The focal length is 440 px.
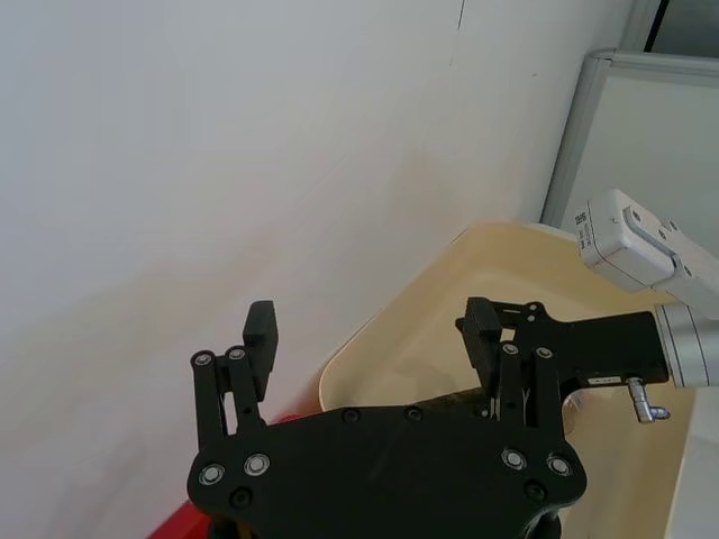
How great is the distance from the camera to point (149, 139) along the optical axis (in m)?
0.181

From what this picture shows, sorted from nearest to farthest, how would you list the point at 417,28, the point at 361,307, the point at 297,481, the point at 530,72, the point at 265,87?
the point at 297,481
the point at 265,87
the point at 417,28
the point at 361,307
the point at 530,72

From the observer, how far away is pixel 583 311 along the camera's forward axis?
1.742 ft

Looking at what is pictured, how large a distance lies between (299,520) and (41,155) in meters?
0.147

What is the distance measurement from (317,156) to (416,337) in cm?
27.2

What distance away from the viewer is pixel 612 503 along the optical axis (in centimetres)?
35.9

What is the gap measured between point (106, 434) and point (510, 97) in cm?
49.8

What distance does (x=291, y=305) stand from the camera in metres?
0.300

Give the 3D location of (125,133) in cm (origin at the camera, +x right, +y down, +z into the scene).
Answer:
(-9.1, -5.4, 17.2)

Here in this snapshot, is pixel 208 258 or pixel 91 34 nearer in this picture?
pixel 91 34

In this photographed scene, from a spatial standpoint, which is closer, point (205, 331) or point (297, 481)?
point (297, 481)

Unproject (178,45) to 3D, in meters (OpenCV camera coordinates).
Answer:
(-0.073, -0.092, 0.177)

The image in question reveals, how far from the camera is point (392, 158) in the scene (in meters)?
0.349

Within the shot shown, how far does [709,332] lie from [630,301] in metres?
0.257

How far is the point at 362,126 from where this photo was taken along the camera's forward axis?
30.1cm

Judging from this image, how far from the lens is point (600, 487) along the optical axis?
1.223 feet

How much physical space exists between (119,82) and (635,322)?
31.8 cm

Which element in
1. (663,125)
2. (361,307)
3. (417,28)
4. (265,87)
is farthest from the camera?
(663,125)

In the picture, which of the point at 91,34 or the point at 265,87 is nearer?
the point at 91,34

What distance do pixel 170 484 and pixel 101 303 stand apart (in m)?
0.133

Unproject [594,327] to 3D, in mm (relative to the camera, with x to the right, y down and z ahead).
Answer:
(161, 38, 299)

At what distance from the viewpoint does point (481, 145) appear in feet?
1.585

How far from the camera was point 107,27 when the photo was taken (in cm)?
15.5
